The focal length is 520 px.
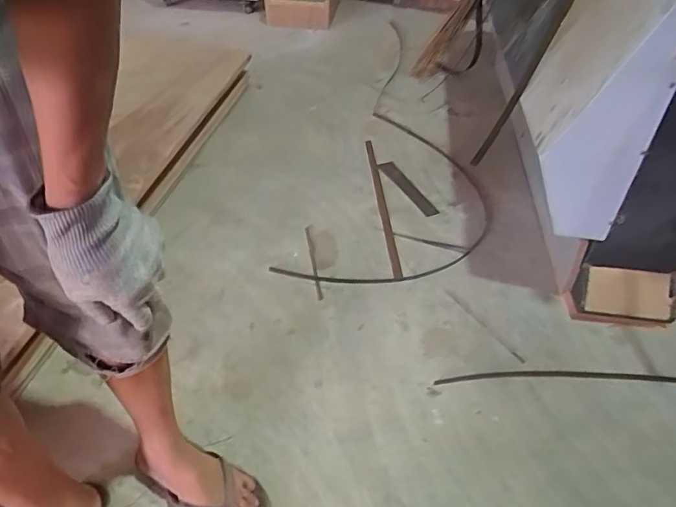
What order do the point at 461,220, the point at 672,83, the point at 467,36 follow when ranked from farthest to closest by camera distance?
the point at 467,36 > the point at 461,220 > the point at 672,83

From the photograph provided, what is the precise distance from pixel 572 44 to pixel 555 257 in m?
0.48

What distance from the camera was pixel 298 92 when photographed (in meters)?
2.33

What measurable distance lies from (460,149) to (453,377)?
900 millimetres

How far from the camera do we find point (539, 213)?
1378 millimetres

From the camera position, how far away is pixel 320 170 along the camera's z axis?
162.0cm

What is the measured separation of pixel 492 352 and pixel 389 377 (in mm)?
222

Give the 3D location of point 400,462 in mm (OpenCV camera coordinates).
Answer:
(104, 349, 862)

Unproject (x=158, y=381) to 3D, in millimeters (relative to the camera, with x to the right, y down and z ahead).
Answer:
(-243, 174, 701)

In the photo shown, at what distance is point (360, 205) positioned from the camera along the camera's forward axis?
1.44 m

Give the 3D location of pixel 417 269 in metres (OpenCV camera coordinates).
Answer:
(0.189, 0.039, 1.228)

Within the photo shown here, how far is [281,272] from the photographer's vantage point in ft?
3.99

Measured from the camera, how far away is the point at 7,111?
43.2 cm

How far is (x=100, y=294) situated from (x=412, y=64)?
1.98 meters

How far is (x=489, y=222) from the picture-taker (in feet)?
4.54

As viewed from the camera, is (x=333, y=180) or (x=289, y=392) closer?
(x=289, y=392)

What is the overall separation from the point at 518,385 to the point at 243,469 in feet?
1.78

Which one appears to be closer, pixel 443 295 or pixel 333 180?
pixel 443 295

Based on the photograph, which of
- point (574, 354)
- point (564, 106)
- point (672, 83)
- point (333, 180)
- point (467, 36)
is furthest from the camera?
point (467, 36)

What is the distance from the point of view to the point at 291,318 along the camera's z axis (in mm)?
1106

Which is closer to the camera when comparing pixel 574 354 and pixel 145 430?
pixel 145 430

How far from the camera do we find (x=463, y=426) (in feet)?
3.01

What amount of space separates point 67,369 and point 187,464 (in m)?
0.37
